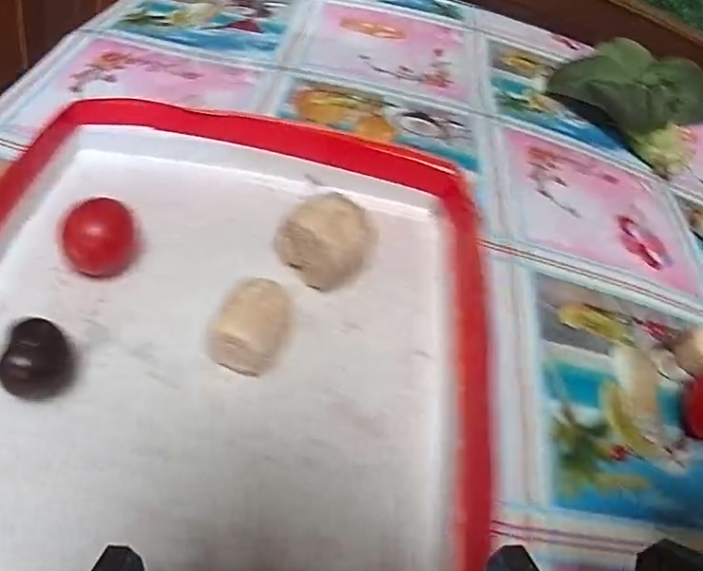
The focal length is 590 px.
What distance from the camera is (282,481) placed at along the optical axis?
0.573 ft

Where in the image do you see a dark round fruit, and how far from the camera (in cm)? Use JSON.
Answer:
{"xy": [33, 360], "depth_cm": 16.4}

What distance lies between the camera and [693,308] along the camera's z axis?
0.30 meters

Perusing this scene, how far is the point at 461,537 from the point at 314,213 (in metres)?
0.13

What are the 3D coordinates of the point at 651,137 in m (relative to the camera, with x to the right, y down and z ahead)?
(0.226, -0.122, 0.395)

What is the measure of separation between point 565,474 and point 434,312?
85 millimetres

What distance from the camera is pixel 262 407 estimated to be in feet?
0.63

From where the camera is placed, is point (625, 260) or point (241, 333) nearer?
point (241, 333)

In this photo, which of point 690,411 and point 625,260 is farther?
point 625,260

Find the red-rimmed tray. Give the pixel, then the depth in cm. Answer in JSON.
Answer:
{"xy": [473, 317], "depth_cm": 21.2}

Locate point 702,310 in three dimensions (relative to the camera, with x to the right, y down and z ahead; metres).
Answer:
(0.204, 0.005, 0.297)

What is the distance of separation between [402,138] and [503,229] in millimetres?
87

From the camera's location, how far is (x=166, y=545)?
151 mm

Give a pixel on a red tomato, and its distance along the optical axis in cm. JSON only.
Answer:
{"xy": [98, 235], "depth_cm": 20.4}

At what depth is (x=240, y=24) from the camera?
1.385 feet

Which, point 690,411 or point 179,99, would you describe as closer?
point 690,411

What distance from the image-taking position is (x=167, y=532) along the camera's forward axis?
6.07 inches

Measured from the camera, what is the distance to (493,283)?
0.27 meters

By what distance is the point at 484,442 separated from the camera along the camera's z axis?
17.2 centimetres
